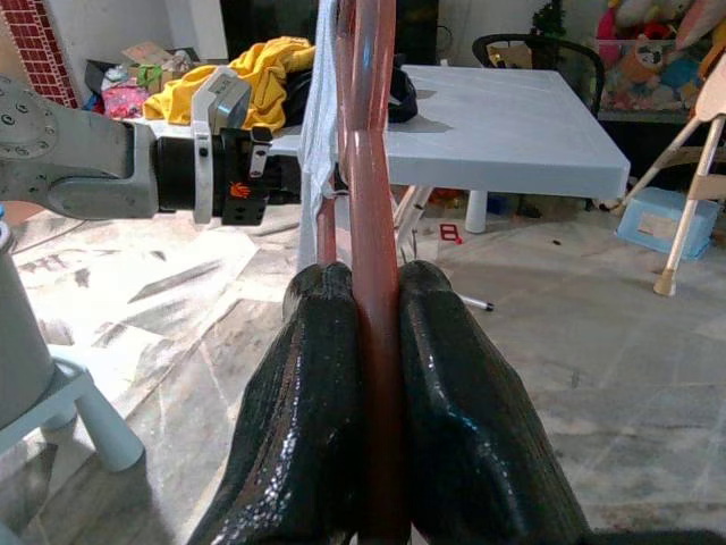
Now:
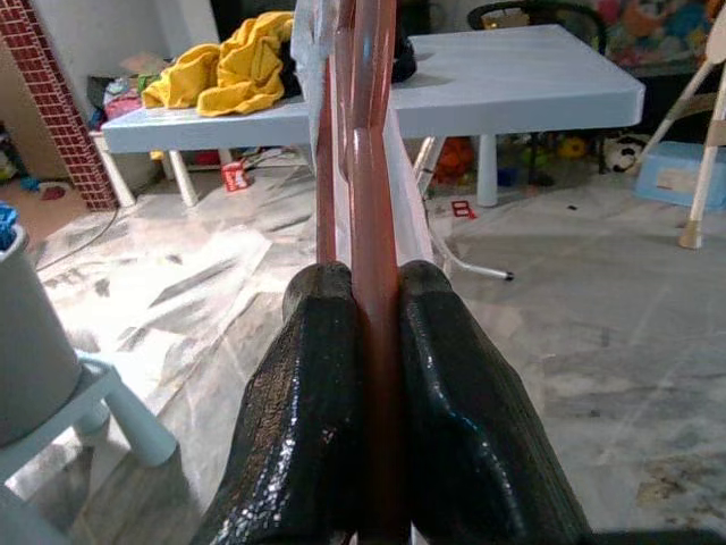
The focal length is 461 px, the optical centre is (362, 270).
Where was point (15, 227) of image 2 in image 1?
[2, 222]
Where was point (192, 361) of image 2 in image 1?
[167, 364]
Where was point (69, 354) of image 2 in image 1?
[42, 352]
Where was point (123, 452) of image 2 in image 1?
[87, 453]
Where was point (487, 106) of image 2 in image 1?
[480, 163]
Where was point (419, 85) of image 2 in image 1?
[417, 130]
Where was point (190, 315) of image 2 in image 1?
[168, 315]
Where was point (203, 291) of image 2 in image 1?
[185, 291]
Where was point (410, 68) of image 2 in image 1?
[410, 112]
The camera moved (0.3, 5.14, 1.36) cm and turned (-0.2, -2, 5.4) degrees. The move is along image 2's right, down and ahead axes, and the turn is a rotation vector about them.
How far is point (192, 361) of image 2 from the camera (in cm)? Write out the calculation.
Same point in image 1: (167, 364)
Lens distortion: small
Corrected for the turn = (167, 364) rotated by (0.2, 2, -5.4) degrees = (195, 378)
Parallax in y = 378 - 361 = 17 px
Pixels from centre = 378 - 270 = 108 px
Depth = (focal length * move down - pixels from centre * move ahead) / parallax = (461 * 5.14 - 108 * 1.36) / 17 = (2369.54 - 146.88) / 17 = 2222.66 / 17 = 130.7 cm
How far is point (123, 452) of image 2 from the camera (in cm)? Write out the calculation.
Same point in image 1: (87, 453)
Lens distortion: small
Corrected for the turn = (87, 453) rotated by (0.2, 2, -5.4) degrees = (127, 471)
Parallax in y = 471 - 452 = 19 px
Pixels from centre = 471 - 270 = 201 px
Depth = (focal length * move down - pixels from centre * move ahead) / parallax = (461 * 5.14 - 201 * 1.36) / 19 = (2369.54 - 273.36) / 19 = 2096.18 / 19 = 110.3 cm
